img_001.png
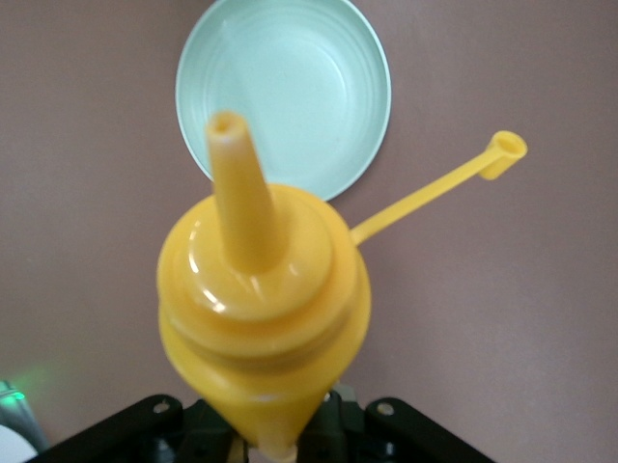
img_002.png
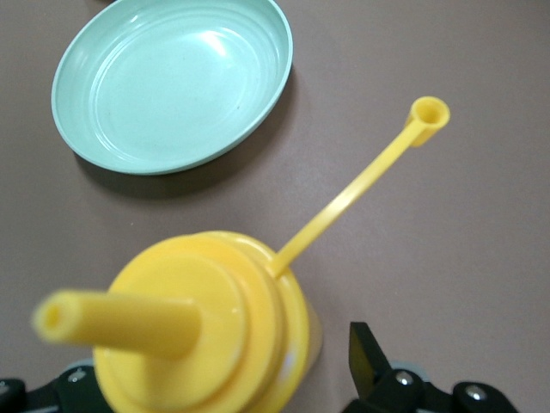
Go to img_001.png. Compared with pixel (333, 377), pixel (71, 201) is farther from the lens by 0.338 m.
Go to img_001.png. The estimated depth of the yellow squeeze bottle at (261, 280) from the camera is 0.073 m.
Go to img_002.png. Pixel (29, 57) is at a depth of 0.330 m.
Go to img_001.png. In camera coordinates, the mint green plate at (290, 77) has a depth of 0.349 m.
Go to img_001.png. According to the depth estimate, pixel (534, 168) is 0.334 m from the camera.
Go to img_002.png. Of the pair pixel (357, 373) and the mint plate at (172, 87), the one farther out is the mint plate at (172, 87).
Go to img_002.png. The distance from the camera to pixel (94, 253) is 0.240 m.
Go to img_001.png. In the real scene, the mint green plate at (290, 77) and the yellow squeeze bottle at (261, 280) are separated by 0.317 m, point to point.
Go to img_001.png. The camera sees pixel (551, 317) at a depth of 0.361 m.
